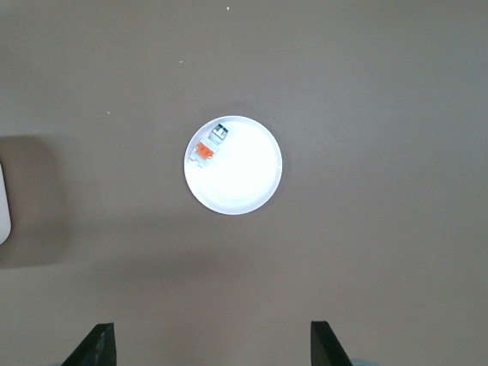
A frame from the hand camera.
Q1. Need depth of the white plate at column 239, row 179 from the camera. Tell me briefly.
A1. The white plate at column 239, row 179 appears at a camera distance of 0.640 m.

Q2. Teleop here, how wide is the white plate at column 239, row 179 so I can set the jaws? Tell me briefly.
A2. The white plate at column 239, row 179 has a width of 0.183 m.

